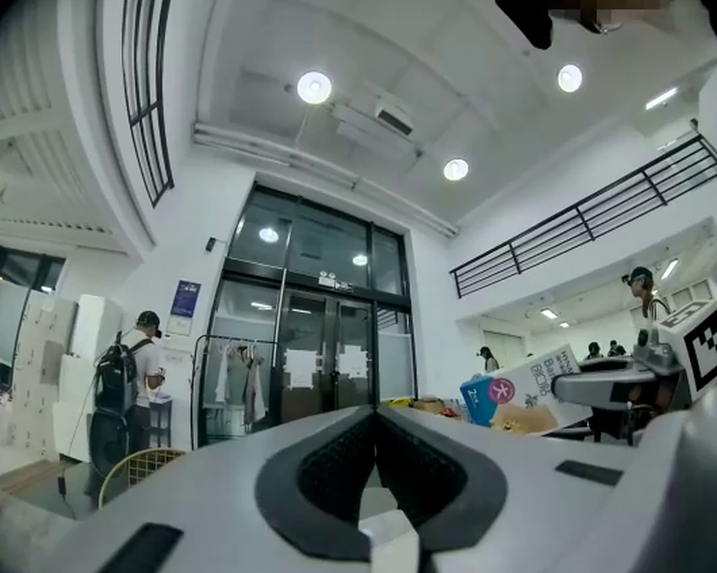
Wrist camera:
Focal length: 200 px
<question>how far away is the spot at [544, 262] from the camera in this shot</question>
<answer>2.86 m</answer>
<question>What's the distance from my viewpoint to the spot at [410, 254]?</question>
<answer>4.49 m</answer>
<question>i need the depth for the spot at [199, 331]</question>
<answer>2.05 m</answer>
